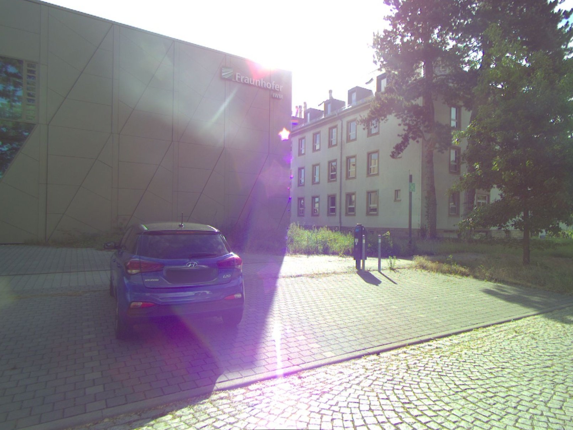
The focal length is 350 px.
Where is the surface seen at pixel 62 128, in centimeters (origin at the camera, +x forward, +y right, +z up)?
(1541, -971, 360)

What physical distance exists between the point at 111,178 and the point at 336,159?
24044 mm

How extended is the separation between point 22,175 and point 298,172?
30.7 m

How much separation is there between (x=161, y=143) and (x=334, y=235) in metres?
9.58

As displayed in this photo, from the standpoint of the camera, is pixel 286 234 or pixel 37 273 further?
pixel 286 234

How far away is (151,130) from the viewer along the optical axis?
17314 mm

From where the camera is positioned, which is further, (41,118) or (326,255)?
(41,118)

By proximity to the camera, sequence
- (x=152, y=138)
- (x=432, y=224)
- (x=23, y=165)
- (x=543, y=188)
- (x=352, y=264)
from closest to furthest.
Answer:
(x=352, y=264), (x=543, y=188), (x=23, y=165), (x=152, y=138), (x=432, y=224)

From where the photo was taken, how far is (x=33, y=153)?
14.9 m

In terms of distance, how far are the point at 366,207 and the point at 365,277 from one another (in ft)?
77.8

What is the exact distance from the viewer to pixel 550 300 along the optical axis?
7.37m

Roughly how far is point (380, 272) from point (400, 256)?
14.4ft

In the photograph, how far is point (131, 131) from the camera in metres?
16.8

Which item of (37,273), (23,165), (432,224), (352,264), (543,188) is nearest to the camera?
(37,273)

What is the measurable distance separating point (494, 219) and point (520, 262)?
6.36 ft

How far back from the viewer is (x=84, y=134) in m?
15.8

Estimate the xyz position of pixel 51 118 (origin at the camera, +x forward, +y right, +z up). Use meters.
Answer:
(15.19, -10.09, 3.95)

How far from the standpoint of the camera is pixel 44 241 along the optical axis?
1444 cm

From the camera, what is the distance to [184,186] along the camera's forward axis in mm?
18133

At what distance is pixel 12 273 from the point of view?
8.38m

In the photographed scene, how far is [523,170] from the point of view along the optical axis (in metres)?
11.3

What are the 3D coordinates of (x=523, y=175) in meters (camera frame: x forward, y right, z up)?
(11.14, 7.51, 1.19)

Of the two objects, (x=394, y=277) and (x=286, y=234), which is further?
(x=286, y=234)
